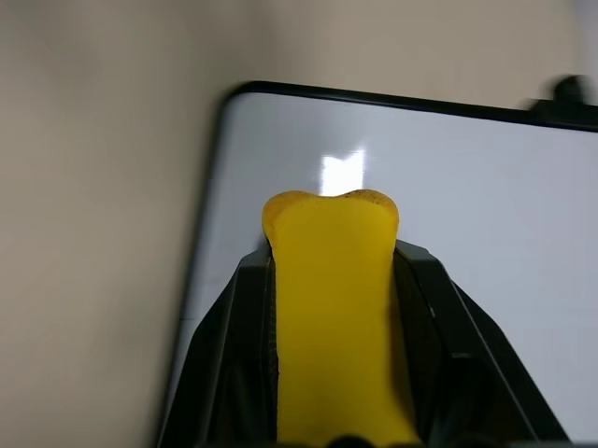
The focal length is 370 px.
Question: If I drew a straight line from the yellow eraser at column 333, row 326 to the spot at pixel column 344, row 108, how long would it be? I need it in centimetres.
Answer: 7.9 centimetres

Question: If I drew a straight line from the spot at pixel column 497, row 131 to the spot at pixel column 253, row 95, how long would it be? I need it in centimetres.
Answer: 8.6 centimetres

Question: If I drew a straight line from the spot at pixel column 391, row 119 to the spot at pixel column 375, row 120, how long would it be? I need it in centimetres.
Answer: 0.6 centimetres

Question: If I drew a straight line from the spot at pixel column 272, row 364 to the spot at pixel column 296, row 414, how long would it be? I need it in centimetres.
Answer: 1.5 centimetres

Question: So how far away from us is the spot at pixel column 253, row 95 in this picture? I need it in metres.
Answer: 0.125 metres

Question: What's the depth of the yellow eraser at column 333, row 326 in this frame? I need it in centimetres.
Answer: 8.0 centimetres

